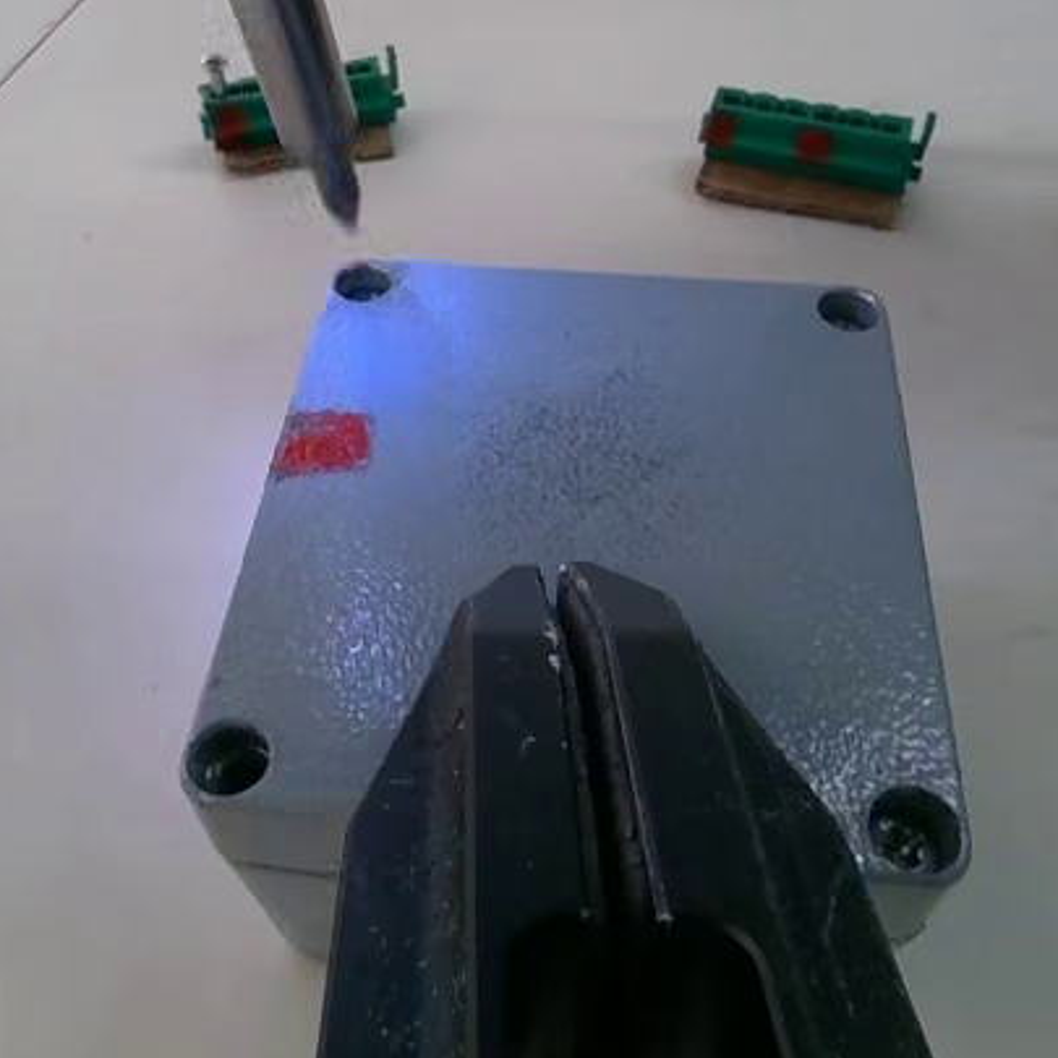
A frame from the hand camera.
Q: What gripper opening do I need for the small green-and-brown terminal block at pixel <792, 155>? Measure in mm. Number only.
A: 23
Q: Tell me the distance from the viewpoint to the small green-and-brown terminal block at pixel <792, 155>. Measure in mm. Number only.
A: 218
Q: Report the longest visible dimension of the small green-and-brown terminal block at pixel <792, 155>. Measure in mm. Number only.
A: 46
